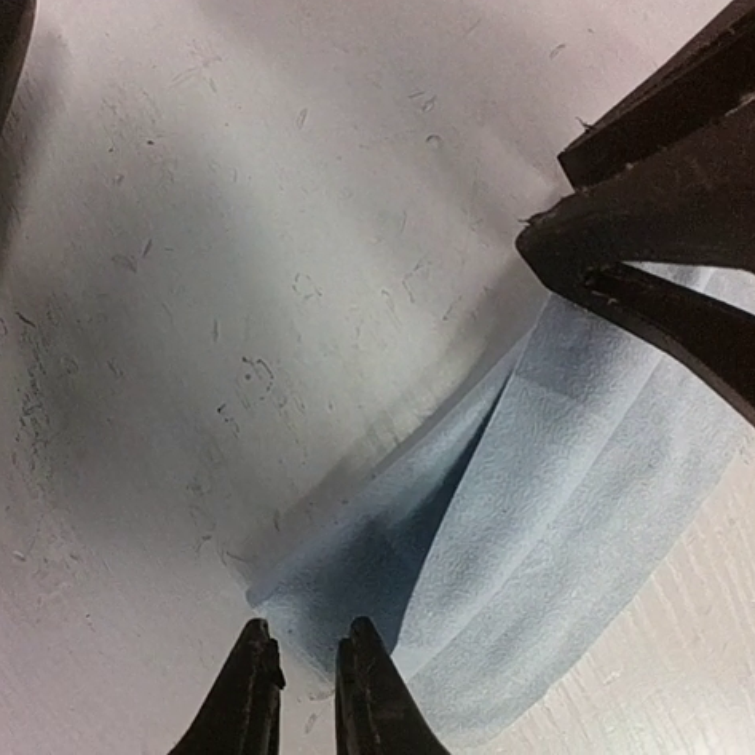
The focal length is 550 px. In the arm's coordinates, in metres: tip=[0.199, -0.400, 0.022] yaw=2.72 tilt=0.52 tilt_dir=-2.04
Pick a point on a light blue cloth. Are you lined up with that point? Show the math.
Light blue cloth: pixel (500, 540)
Spot straight below the gripper: (309, 615)
Error right in the picture ≈ 0.041 m
Error up in the picture ≈ 0.016 m
Picture right, in the arm's axes = (cos(yaw), sin(yaw)) = (cos(2.72), sin(2.72)) = (-0.912, 0.409)
Picture up, in the arm's axes = (-sin(yaw), cos(yaw)) = (-0.409, -0.912)
Move = error right × picture right + error up × picture up = 0.041 × (-0.912, 0.409) + 0.016 × (-0.409, -0.912) = (-0.044, 0.002) m
Target = tip + move = (0.199, -0.400) + (-0.044, 0.002) = (0.155, -0.398) m
Distance to move = √((-0.044)² + 0.002²) = 0.044 m
Lined up (within 0.02 m)? 0.044 ≥ 0.02, so no
